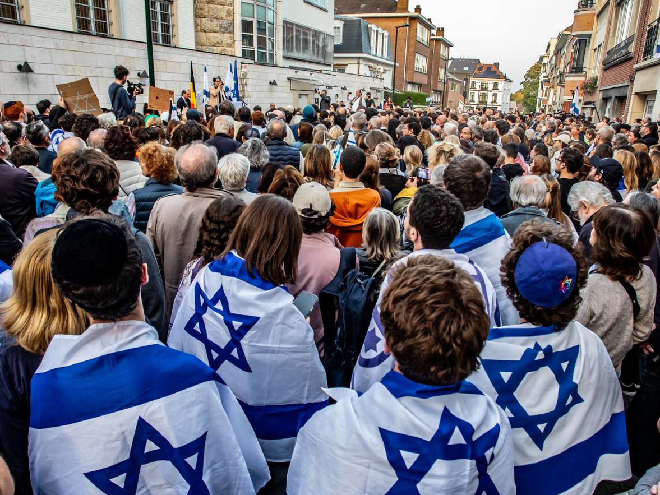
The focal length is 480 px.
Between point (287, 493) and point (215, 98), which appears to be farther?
point (215, 98)

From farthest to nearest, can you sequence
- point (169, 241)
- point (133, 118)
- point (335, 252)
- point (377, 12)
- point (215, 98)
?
point (377, 12) → point (215, 98) → point (133, 118) → point (169, 241) → point (335, 252)

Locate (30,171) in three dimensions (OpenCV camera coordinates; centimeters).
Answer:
(-284, -72, 455)

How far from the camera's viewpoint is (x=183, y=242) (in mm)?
3714

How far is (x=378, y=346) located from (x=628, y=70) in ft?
73.4

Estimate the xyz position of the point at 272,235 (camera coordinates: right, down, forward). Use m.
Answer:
(-0.30, -0.06, 2.51)

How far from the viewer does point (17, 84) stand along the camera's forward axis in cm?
1131

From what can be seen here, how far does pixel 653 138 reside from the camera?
9.36 meters

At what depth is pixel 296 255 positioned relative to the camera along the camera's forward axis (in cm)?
261

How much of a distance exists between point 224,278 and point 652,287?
2.53m

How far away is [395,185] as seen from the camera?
220 inches

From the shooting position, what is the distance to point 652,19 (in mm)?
16296

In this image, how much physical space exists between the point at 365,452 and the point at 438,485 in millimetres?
244

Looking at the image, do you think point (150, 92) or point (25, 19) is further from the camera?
point (25, 19)

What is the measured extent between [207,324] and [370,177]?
2.66 m

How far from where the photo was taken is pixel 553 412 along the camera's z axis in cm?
195

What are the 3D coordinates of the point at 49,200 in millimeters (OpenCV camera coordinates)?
(-2352, -393, 4017)

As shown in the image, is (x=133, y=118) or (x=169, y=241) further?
(x=133, y=118)

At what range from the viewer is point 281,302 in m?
2.45

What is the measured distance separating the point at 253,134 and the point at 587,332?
20.3 feet

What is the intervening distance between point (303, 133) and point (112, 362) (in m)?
6.57

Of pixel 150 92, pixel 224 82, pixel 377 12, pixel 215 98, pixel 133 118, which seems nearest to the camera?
pixel 133 118

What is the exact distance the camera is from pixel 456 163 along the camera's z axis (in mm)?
3557
